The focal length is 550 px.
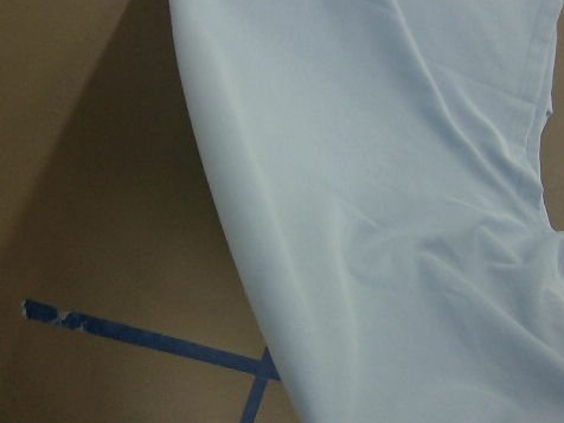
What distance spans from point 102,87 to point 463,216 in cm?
27.8

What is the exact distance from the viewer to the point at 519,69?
1.561 ft

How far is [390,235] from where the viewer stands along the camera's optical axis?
15.84 inches

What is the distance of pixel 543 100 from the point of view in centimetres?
48.8

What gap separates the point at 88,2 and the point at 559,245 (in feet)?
1.390

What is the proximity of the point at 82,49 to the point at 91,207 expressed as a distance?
9.4 cm

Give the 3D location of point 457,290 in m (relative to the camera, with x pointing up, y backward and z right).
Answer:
(-0.060, -0.417, 0.133)

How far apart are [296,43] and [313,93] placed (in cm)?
3.6

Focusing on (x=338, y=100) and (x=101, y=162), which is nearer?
(x=101, y=162)

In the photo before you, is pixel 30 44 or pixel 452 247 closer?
pixel 30 44

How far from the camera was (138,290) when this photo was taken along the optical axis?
0.344 metres

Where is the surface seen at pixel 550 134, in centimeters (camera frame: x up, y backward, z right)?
(7.1, -49.9, 24.6)

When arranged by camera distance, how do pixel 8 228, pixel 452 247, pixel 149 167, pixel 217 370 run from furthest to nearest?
pixel 452 247 > pixel 217 370 > pixel 149 167 > pixel 8 228

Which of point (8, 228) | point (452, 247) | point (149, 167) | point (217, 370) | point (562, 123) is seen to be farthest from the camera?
point (562, 123)

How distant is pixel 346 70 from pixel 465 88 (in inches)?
4.37

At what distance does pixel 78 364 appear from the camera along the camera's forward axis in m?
0.331

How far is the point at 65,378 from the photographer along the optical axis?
329mm

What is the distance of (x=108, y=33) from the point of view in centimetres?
33.2

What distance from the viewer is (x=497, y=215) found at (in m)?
0.440

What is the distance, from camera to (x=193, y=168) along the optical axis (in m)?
0.356

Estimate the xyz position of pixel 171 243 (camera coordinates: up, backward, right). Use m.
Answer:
(-0.020, -0.352, -0.070)

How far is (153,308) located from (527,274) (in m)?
0.290

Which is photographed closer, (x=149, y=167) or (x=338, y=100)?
(x=149, y=167)
